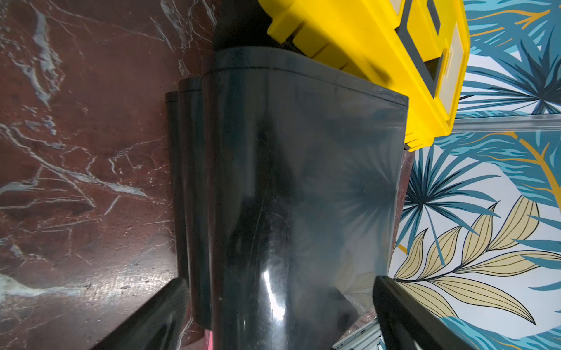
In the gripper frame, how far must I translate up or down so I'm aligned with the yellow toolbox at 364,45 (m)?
0.103 up

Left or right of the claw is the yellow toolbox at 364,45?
right

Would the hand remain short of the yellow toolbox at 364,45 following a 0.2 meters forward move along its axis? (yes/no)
no

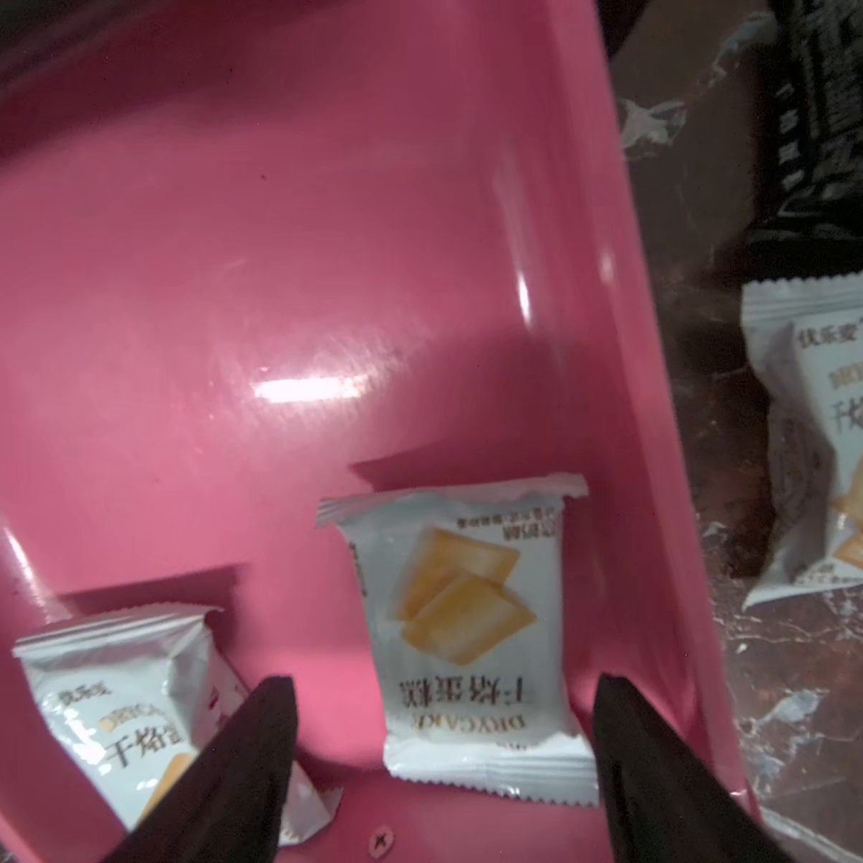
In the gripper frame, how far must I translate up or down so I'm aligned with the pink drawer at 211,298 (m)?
0.064 up

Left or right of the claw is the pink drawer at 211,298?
left

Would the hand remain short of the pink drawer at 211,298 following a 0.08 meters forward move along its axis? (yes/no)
no

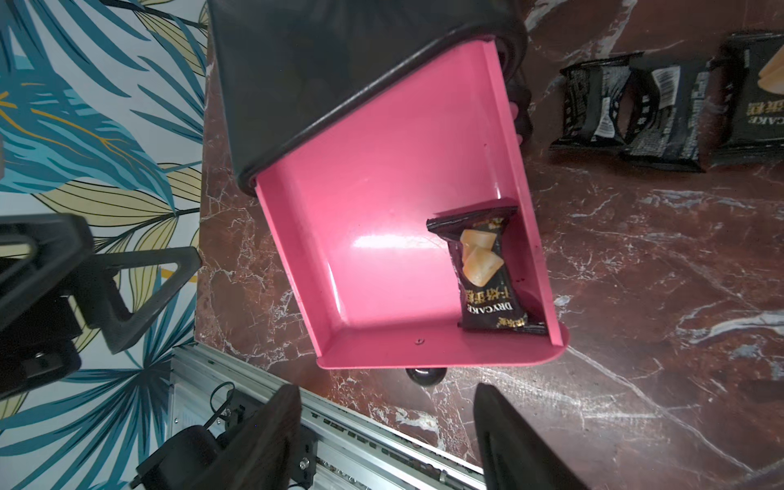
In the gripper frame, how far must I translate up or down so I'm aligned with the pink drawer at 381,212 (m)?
0.015 up

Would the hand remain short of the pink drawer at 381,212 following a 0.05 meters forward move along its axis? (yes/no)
yes

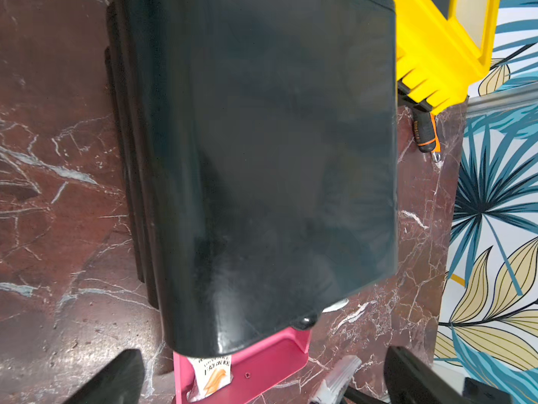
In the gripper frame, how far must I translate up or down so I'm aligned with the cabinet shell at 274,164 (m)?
0.047 up

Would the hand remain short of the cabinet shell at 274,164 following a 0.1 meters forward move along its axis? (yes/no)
no

